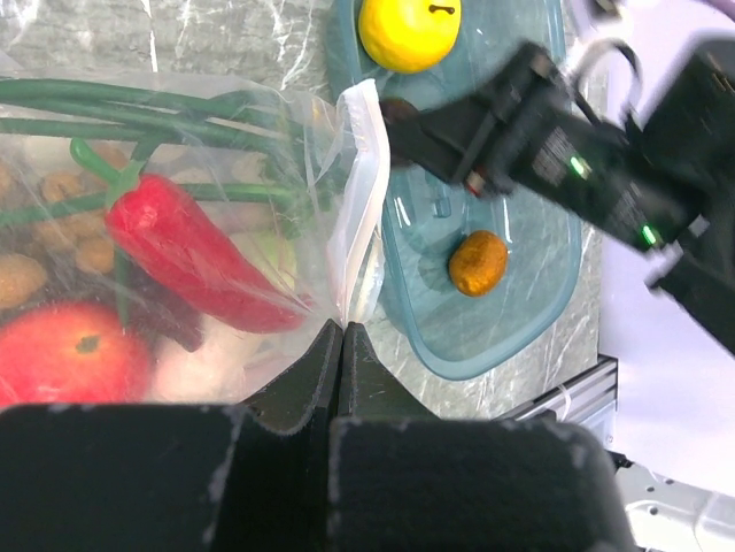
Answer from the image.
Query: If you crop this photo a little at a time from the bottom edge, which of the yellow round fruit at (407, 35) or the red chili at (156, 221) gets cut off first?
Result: the red chili
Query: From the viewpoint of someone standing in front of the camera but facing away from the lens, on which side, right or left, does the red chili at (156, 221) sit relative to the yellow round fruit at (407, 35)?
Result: left
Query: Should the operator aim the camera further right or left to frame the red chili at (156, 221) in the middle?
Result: left
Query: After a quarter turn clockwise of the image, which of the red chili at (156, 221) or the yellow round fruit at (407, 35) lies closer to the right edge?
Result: the yellow round fruit
